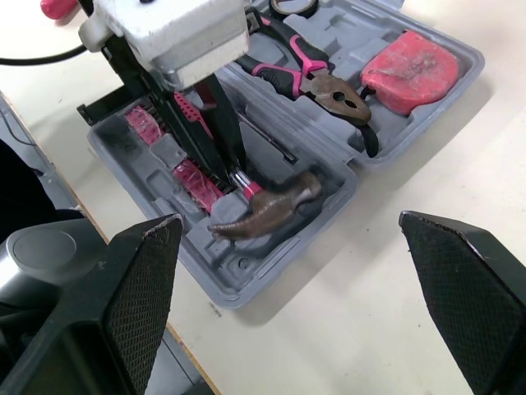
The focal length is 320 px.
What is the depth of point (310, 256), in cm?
20.4
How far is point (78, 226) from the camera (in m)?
0.370
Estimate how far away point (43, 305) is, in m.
0.316
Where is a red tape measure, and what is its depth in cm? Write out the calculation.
Position in the image: (410, 69)
Endpoints: (382, 103), (439, 46)
Size in the image = √((439 - 382)² + (103 - 46)²) = 81 px
Physical size ≈ 5.8 cm
Distance = focal length · physical size / size in the image = 320 · 5.8 / 81 = 22.9 cm
